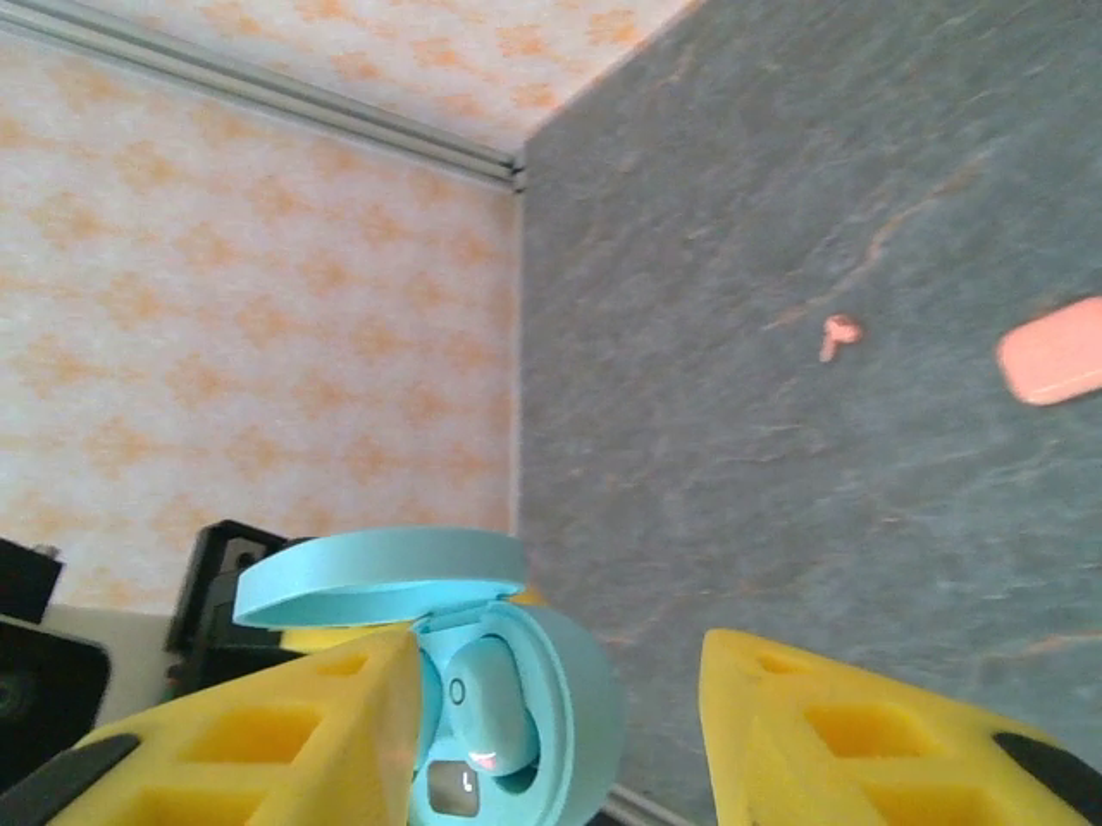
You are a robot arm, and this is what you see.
[INFO] larger camera distance the lid or the salmon-pink case: salmon-pink case
[INFO] the small teal earbud at pixel (491, 721) longest visible dimension (m): 0.021
